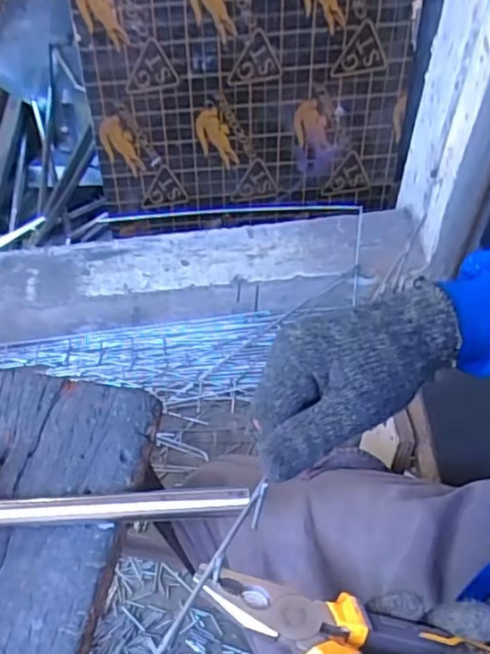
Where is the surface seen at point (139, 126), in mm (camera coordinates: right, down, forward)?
(-192, -337, 1164)

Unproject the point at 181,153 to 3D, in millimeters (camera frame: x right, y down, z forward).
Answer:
(-121, -299, 1198)

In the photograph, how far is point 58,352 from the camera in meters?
1.093

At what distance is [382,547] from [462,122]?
0.688 m

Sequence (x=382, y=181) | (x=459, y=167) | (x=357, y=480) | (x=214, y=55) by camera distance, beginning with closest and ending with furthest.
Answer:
(x=357, y=480) < (x=459, y=167) < (x=214, y=55) < (x=382, y=181)

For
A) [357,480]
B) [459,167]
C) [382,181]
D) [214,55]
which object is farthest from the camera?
[382,181]

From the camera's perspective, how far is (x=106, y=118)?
1153 mm

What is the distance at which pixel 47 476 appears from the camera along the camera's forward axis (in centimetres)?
50.6

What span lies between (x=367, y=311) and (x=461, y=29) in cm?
74.2

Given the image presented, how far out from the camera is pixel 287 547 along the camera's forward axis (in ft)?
1.605

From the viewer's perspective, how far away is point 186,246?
46.06 inches

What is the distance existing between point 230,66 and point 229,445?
0.627 meters

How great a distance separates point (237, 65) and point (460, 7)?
0.340m

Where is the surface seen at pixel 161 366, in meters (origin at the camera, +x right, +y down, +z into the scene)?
(-0.151, 0.078, 1.081)

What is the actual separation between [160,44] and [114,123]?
14.5 centimetres

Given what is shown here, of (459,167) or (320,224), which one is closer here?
(459,167)

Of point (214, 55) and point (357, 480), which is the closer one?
point (357, 480)

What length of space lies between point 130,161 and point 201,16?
0.254 m

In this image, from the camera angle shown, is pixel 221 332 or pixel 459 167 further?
pixel 221 332

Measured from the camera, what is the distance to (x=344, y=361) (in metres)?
0.356

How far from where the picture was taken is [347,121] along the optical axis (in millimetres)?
1191

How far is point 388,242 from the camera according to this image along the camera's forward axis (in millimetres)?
1171

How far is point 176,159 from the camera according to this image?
1.203 metres
